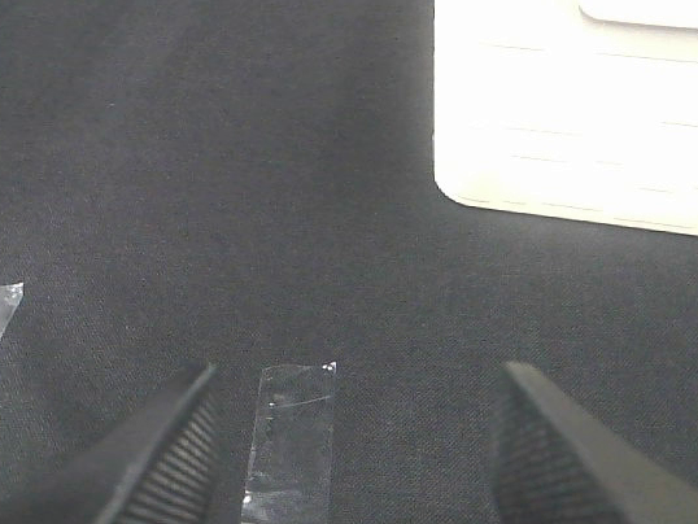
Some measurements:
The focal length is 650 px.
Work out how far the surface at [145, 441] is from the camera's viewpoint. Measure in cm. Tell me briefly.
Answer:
Estimated at 8.8cm.
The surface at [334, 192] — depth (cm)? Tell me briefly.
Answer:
Depth: 47.0cm.
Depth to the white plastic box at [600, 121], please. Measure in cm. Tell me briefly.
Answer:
37.4cm, roughly.
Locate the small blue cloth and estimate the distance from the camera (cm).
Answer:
I can't see the small blue cloth here.
